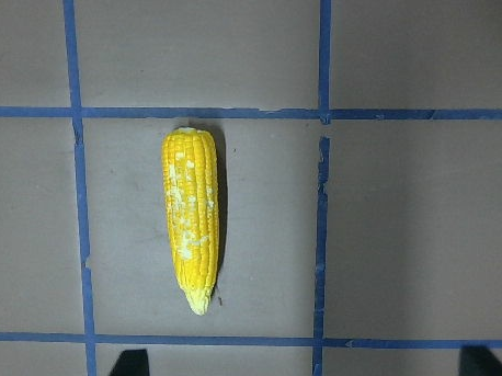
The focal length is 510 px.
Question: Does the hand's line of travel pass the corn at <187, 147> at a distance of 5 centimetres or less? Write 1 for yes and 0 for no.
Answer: 0

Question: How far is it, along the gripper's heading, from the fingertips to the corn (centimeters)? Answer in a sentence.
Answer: Projected onto the approach axis, the distance from the fingertips to the corn comes to 30.4 centimetres.

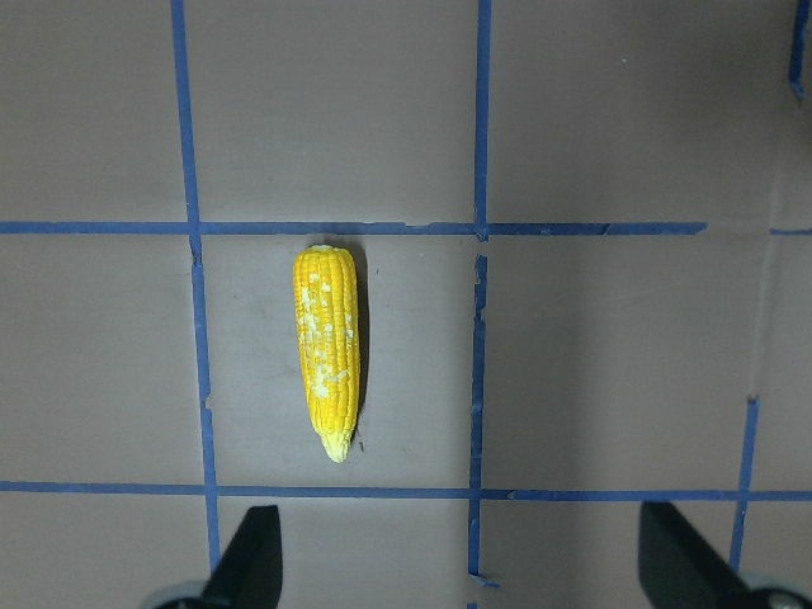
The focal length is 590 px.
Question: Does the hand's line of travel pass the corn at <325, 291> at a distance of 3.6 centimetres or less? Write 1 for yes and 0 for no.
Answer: 0

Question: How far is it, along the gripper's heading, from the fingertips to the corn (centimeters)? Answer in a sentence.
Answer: Projected onto the approach axis, the distance from the fingertips to the corn comes to 30.1 centimetres.

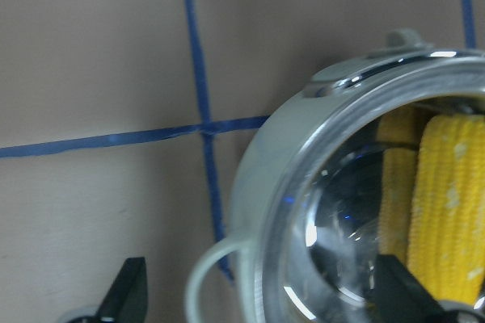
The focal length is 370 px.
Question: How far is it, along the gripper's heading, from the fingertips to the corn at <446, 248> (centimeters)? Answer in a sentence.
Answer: Projected onto the approach axis, the distance from the fingertips to the corn at <446, 248> comes to 8.3 centimetres.

